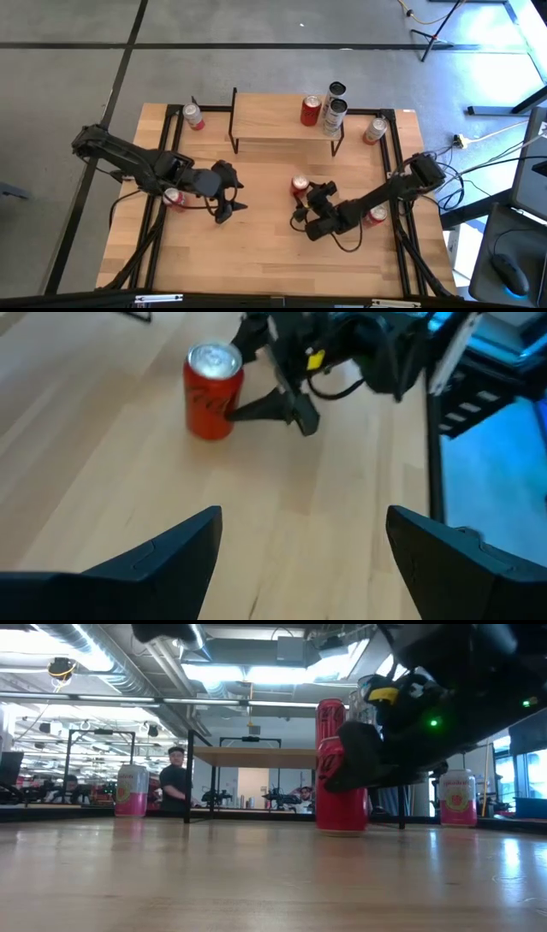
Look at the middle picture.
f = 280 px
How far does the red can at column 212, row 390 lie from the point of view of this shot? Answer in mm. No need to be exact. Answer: 283
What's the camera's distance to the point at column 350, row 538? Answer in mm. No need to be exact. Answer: 372
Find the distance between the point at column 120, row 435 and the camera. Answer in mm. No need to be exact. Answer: 349
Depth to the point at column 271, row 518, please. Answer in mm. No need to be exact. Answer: 355
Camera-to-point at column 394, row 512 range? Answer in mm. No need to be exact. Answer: 100
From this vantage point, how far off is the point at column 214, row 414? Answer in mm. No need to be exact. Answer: 320
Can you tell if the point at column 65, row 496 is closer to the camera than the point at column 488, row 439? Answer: yes
